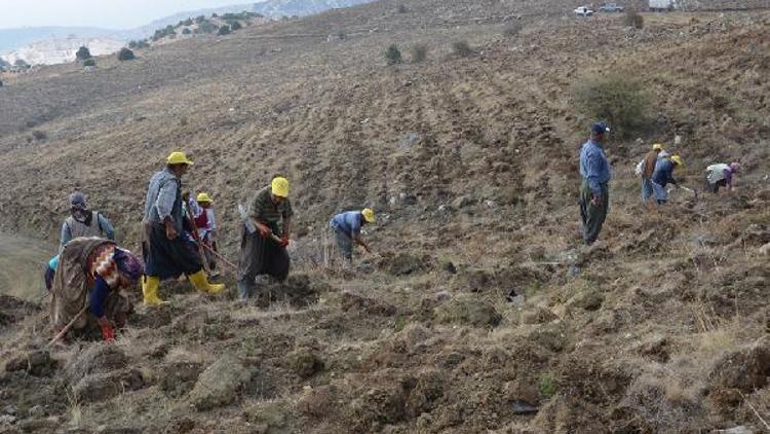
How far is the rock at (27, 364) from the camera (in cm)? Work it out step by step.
Opposite edges: (4, 363), (57, 363)
Physical size ≈ 39.4 cm
Size in the image = 57 − 4 = 53 px
Focal length ≈ 720 px
Depth = focal length × physical size / size in the image = 720 × 39.4 / 53 = 535.2 cm
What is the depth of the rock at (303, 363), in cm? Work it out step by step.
Opposite edges: (291, 371), (318, 353)
Physical size ≈ 22.2 cm
Size in the image = √((318 − 291)² + (371 − 353)²) = 32 px
Depth = focal length × physical size / size in the image = 720 × 22.2 / 32 = 499.5 cm
